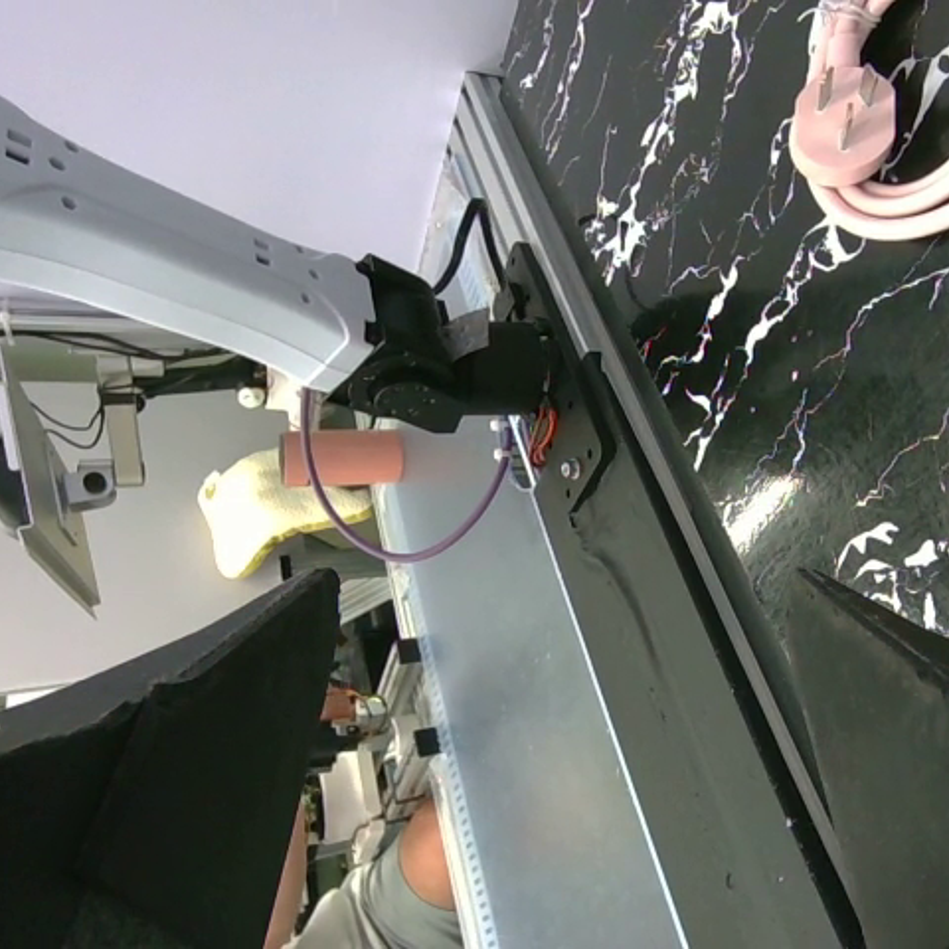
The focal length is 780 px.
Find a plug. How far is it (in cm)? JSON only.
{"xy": [845, 109], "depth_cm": 26.3}
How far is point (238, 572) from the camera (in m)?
2.191
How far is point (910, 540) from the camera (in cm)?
27.6
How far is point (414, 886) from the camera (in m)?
0.941
